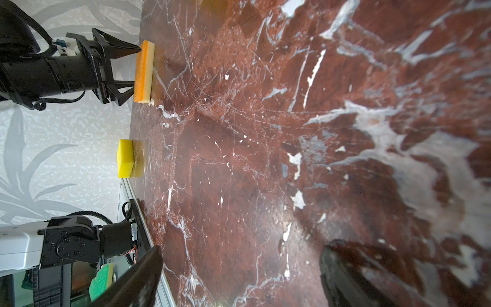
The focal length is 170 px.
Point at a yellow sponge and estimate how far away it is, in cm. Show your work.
Location: (125, 148)
Opposite edges: (124, 139), (126, 177)
Apparent span = √((126 - 124)² + (177 - 139)²) = 38 px
Actual span ≈ 10.5 cm
Depth = focal length · actual span / apparent span = 170 · 10.5 / 38 = 47.0 cm
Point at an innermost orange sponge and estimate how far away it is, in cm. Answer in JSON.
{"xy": [145, 54], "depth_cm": 36.9}
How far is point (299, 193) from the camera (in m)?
0.110
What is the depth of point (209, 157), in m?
0.191
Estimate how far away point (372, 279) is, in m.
0.080
